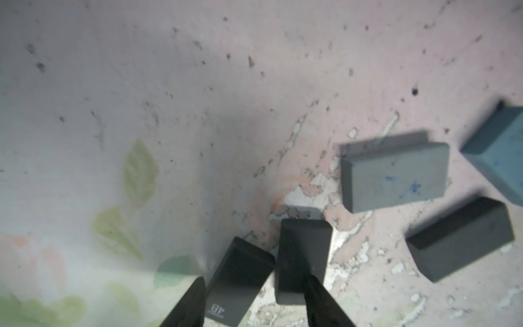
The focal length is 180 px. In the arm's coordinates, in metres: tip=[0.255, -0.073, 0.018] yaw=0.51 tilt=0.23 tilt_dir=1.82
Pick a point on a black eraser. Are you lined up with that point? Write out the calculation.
Black eraser: pixel (246, 267)
Where the gripper would land: (255, 279)
Gap right in the image ≈ -0.005 m
Gap up in the image ≈ 0.007 m
Image right, in the arm's axes = (cos(yaw), sin(yaw)) = (cos(0.51), sin(0.51)) = (0.873, 0.488)
Image up, in the arm's axes = (-sin(yaw), cos(yaw)) = (-0.488, 0.873)
Move = gap right × image right + gap up × image up = -0.005 × (0.873, 0.488) + 0.007 × (-0.488, 0.873) = (-0.008, 0.004) m
Target = tip + move = (0.255, -0.073) + (-0.008, 0.004) = (0.247, -0.069) m
Length of the move = √((-0.008)² + 0.004²) = 0.009 m
Lined up (within 0.02 m)? 0.009 < 0.02, so yes
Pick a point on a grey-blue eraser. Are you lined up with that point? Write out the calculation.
Grey-blue eraser: pixel (398, 176)
Where the gripper would land: (255, 279)
Gap right in the image ≈ 0.065 m
Gap up in the image ≈ 0.051 m
Image right, in the arm's axes = (cos(yaw), sin(yaw)) = (cos(0.51), sin(0.51)) = (0.873, 0.488)
Image up, in the arm's axes = (-sin(yaw), cos(yaw)) = (-0.488, 0.873)
Move = gap right × image right + gap up × image up = 0.065 × (0.873, 0.488) + 0.051 × (-0.488, 0.873) = (0.032, 0.076) m
Target = tip + move = (0.255, -0.073) + (0.032, 0.076) = (0.287, 0.003) m
Length of the move = √(0.032² + 0.076²) = 0.082 m
Lined up (within 0.02 m)? 0.082 ≥ 0.02, so no
